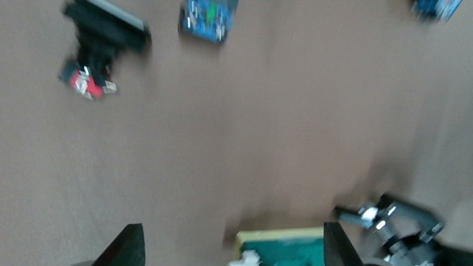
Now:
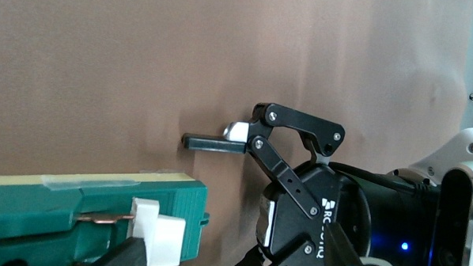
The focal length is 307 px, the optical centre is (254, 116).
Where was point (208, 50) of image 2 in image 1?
[353, 159]
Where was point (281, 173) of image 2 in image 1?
[393, 244]
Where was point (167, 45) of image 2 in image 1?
[332, 161]
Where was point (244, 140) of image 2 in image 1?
[372, 218]
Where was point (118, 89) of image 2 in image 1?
[306, 187]
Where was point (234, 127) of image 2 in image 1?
[367, 211]
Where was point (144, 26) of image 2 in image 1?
[322, 154]
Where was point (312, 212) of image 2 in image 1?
[411, 265]
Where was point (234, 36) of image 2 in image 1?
[370, 147]
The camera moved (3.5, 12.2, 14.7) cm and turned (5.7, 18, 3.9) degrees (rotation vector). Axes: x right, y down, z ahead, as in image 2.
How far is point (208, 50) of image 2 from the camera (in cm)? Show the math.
In image 1: (353, 159)
Lens distortion: small
With the camera's turn undone = (353, 159) rotated by (-5.7, -18, -3.9) degrees = (258, 184)
Disparity in y = 184 − 50 = 134 px
Pixels from centre = 184 − 116 = 68 px
Depth = (focal length × move down − pixels from centre × move ahead) ÷ disparity = (307 × 12.2 − 68 × 14.7) ÷ 134 = (3745.4 − 999.6) ÷ 134 = 2745.8 ÷ 134 = 20.5 cm
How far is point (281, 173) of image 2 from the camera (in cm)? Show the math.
In image 1: (393, 244)
Lens distortion: small
With the camera's turn undone = (393, 244) rotated by (-5.7, -18, -3.9) degrees = (300, 262)
Disparity in y = 262 − 173 = 89 px
Pixels from centre = 262 − 116 = 146 px
Depth = (focal length × move down − pixels from centre × move ahead) ÷ disparity = (307 × 12.2 − 146 × 14.7) ÷ 89 = (3745.4 − 2146.2) ÷ 89 = 1599.2 ÷ 89 = 18.0 cm
